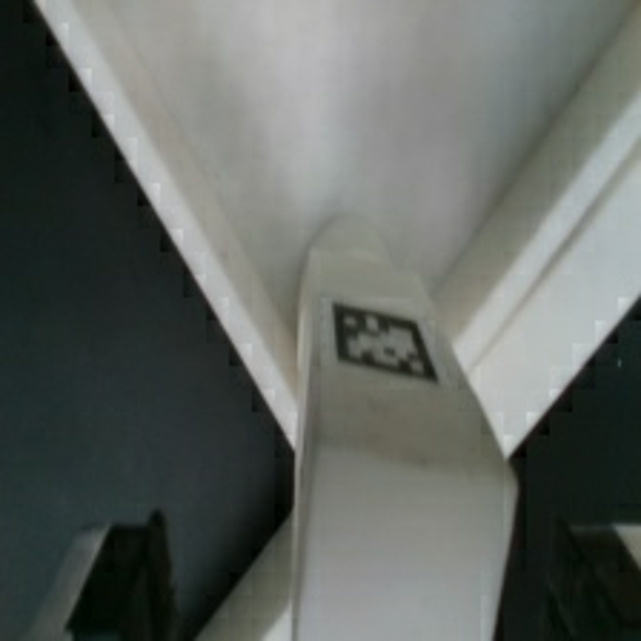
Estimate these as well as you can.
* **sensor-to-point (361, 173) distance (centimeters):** 14.8
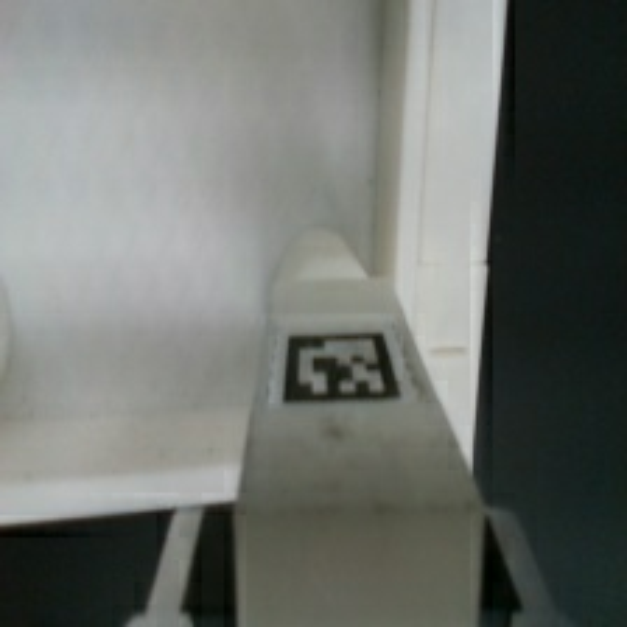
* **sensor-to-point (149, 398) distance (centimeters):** 15.1
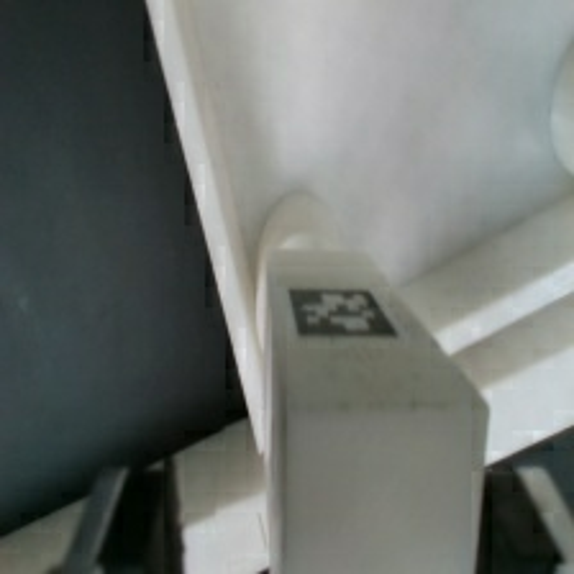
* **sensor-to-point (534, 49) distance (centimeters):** 14.6
